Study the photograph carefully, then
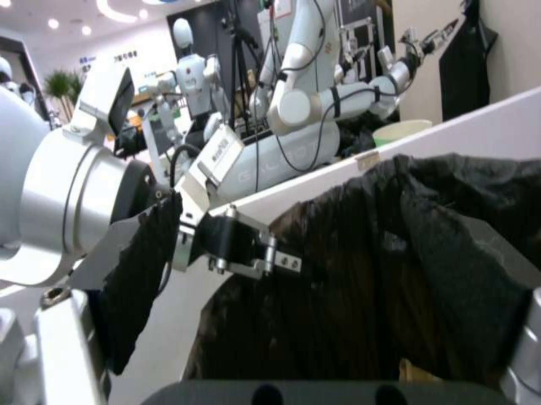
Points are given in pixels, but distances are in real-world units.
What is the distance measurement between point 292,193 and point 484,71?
110.1 cm

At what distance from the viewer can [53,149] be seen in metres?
0.22

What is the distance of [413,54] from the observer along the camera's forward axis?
2.992 ft

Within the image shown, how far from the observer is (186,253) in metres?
0.24

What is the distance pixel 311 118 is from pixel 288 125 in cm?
8.0

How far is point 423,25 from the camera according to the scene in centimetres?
147.6

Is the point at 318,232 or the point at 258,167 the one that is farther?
the point at 258,167

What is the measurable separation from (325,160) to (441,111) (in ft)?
2.80

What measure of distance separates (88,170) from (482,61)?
1412 mm

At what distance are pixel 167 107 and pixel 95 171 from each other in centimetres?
214.6

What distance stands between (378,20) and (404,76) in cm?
145.4

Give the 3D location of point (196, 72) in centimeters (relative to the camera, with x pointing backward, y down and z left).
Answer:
(-223.3, -79.6, 59.6)

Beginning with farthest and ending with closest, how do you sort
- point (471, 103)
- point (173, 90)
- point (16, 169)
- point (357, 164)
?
point (173, 90) → point (471, 103) → point (357, 164) → point (16, 169)

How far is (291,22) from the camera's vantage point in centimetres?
97.8

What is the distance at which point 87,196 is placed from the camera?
0.726 feet

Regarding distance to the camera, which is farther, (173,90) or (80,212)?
(173,90)

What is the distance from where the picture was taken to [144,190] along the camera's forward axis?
0.24m

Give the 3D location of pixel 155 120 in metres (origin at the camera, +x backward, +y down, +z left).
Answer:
(-2.456, -0.557, 1.030)

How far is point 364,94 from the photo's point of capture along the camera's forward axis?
876mm

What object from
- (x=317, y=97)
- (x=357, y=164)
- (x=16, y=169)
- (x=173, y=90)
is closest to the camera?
(x=16, y=169)

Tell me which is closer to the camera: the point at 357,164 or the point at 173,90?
the point at 357,164

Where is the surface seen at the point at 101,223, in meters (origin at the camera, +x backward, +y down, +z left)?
(-0.222, 0.012, 0.137)

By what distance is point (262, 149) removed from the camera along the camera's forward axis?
1032mm
